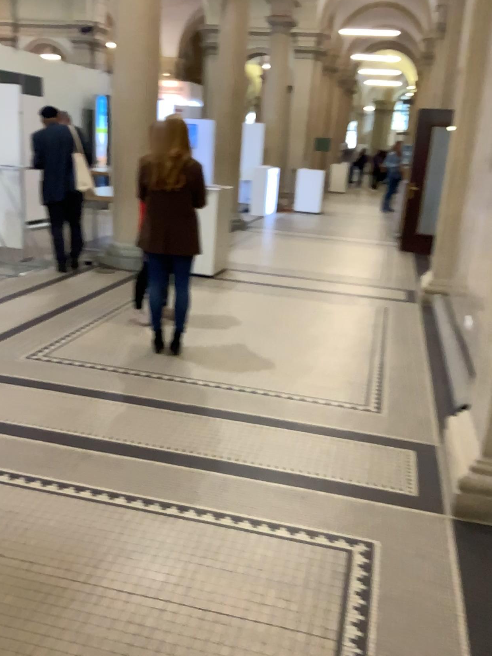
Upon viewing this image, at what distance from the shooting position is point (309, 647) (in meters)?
2.03

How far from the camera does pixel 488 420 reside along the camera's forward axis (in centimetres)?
284

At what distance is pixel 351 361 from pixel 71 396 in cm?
203

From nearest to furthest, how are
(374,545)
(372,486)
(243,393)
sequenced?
(374,545) < (372,486) < (243,393)

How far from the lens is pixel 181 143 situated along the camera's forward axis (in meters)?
4.29

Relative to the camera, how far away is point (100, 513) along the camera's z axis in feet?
8.71

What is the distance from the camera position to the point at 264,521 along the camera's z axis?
8.78 feet

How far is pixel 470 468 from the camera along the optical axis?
2864 millimetres

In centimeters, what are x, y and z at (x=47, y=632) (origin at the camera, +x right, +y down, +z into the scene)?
(-63, 96, 201)

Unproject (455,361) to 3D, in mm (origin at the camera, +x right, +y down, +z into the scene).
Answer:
(1557, 245, 4747)

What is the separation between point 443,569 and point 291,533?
1.97ft

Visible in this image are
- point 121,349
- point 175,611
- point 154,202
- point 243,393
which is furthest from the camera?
point 121,349

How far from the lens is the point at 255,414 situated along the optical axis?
3.72 meters

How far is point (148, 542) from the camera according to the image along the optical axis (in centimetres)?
248

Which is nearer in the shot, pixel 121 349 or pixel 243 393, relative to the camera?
pixel 243 393

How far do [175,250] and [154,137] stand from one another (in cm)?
77

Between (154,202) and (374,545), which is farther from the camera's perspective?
(154,202)

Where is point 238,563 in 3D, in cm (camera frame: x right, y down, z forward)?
(-3, 89, 240)

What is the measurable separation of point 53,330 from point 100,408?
1.45m

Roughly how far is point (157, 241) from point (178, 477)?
1.92m

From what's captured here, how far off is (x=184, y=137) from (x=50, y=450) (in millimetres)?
2293

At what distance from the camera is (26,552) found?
2.38m
